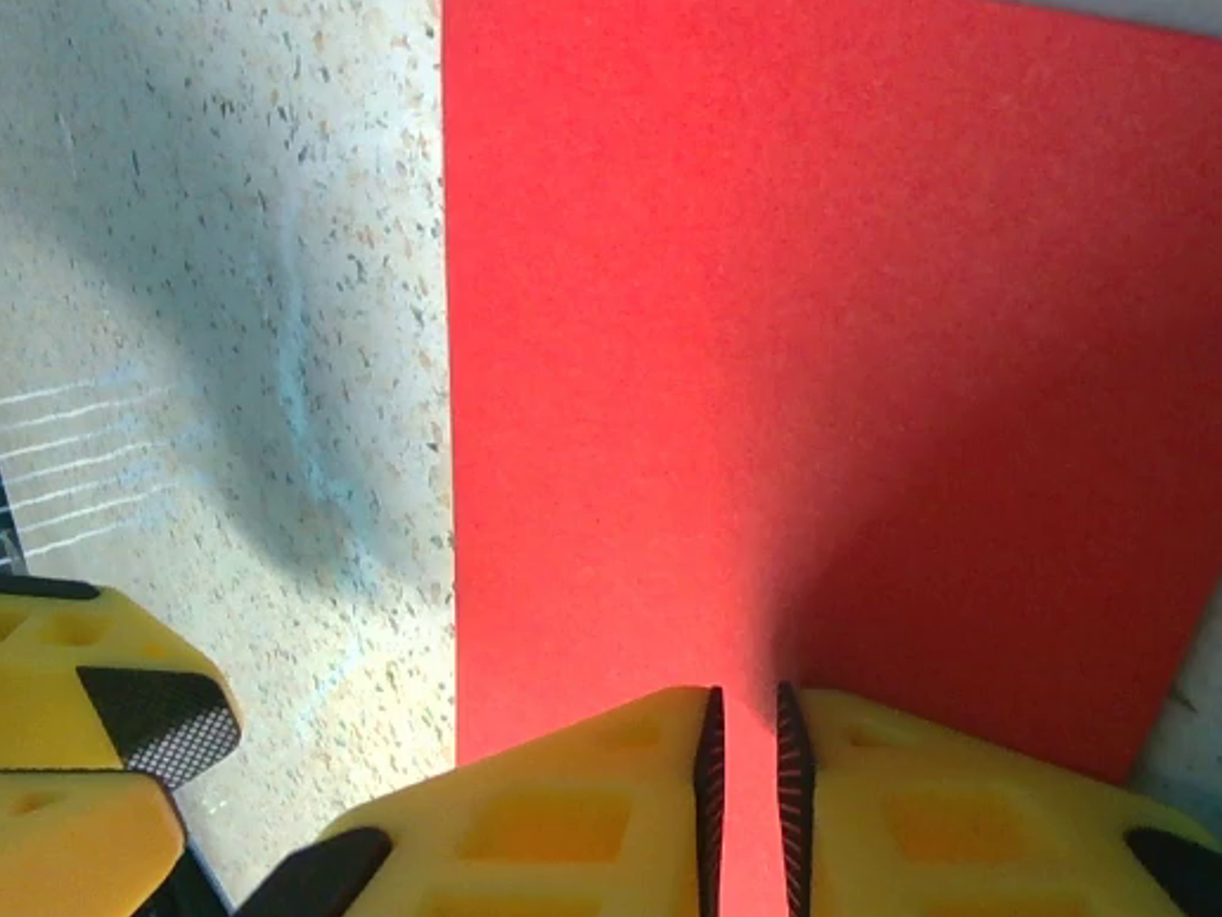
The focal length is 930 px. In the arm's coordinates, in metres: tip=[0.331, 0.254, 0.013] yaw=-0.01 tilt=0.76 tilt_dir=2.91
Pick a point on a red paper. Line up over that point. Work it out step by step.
Red paper: at (889, 311)
Where the gripper would land: (786, 705)
Gap right in the image: about 0.012 m
Gap up in the image: about 0.044 m
Image right, in the arm's axes = (cos(yaw), sin(yaw)) = (cos(-0.01), sin(-0.01)) = (1.000, -0.010)
Image up, in the arm's axes = (-sin(yaw), cos(yaw)) = (0.010, 1.000)
Move = gap right * image right + gap up * image up = 0.012 * (1.000, -0.010) + 0.044 * (0.010, 1.000) = (0.012, 0.044) m
Target = tip + move = (0.331, 0.254) + (0.012, 0.044) = (0.343, 0.298) m
Length of the move = sqrt(0.012^2 + 0.044^2) = 0.046 m
Lined up before moving (within 0.02 m)? 0.046 >= 0.02, so no
